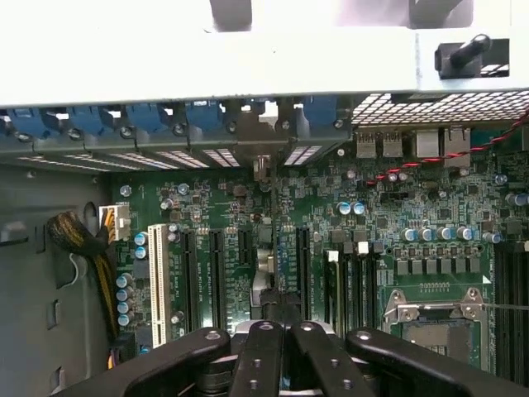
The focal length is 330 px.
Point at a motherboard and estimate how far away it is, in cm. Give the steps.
Position in the image: (395, 254)
Opposite edges: (121, 241), (497, 258)
Apparent size = sqrt((497 - 121)^2 + (258 - 241)^2) = 376 px
Actual size: about 27.3 cm
Distance = focal length * actual size / apparent size = 330 * 27.3 / 376 = 24.0 cm
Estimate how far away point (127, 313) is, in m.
0.231
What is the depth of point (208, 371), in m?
0.094
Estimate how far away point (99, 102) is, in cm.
8.5
